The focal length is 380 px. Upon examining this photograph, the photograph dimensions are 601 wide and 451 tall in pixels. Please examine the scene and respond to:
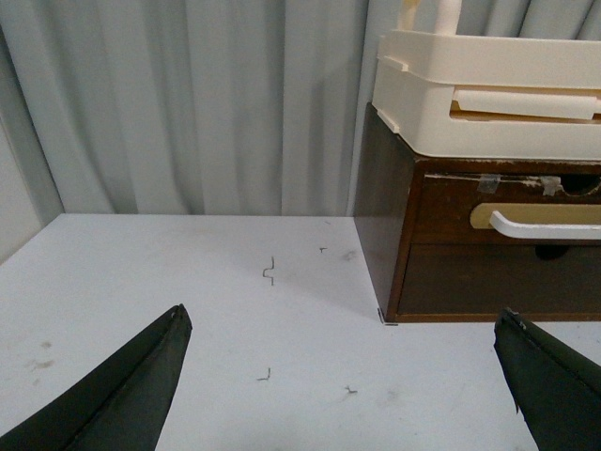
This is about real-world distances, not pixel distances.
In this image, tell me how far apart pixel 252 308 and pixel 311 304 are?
77 mm

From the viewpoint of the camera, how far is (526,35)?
21.21 inches

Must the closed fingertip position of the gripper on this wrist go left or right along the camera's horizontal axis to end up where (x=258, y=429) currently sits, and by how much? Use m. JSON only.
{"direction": "left", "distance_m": 0.047}

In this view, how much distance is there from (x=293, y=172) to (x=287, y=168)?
1.2cm

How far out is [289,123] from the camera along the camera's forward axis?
60.2 centimetres

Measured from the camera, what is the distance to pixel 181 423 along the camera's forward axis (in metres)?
0.35

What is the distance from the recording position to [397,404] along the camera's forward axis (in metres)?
0.37

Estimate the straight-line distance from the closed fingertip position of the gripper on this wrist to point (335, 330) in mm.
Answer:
369

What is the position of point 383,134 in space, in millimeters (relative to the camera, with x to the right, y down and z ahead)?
(104, -120, 468)

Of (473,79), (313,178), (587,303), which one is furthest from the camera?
(313,178)

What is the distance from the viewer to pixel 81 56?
1.806 ft

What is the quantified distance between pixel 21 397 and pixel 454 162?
0.48 meters

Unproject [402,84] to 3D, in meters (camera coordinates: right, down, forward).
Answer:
(0.109, -0.156, 0.397)

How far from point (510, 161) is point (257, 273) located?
354 mm

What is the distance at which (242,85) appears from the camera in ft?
1.88

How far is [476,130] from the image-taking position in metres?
0.34

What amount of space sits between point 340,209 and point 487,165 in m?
0.35

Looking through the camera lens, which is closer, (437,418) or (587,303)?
(437,418)

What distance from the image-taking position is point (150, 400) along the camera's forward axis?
82 mm

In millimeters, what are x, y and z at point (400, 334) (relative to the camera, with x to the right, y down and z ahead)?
(121, 125, 449)

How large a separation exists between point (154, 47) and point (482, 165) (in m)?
0.47

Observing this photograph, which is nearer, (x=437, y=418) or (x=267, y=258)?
(x=437, y=418)

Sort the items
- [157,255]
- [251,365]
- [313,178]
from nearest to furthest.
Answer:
[251,365] < [157,255] < [313,178]

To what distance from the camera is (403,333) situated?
0.45m

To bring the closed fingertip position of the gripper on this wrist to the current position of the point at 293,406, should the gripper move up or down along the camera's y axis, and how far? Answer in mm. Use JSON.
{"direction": "down", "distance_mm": 151}

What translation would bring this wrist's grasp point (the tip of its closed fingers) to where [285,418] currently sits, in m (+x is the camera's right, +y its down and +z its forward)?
(-0.023, 0.157, 0.252)

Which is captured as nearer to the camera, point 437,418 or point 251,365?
point 437,418
